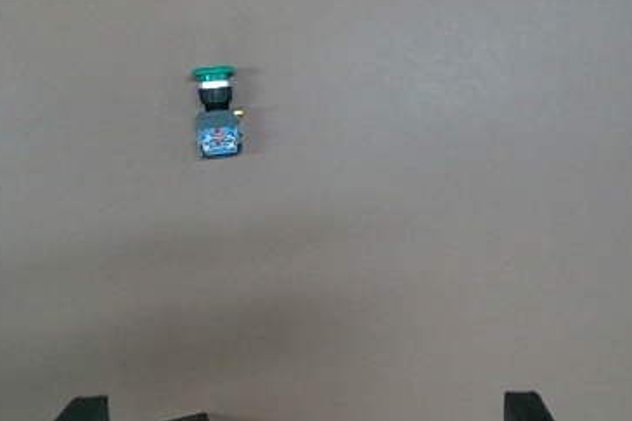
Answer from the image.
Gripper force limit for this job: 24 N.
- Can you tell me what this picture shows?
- A push-button switch with a green cap lies on a plain grey-brown surface, with dark gripper parts peeking in at the bottom edge.
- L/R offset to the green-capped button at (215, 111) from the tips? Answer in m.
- Estimate: 0.104 m to the left.
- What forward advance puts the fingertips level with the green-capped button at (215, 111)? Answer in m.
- Roughly 0.433 m.
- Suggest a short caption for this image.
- Lone push button on a plain surface
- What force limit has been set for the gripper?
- The gripper force limit is 24 N.
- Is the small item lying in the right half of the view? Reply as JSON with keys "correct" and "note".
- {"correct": false, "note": "The small item is in the left half of the view."}
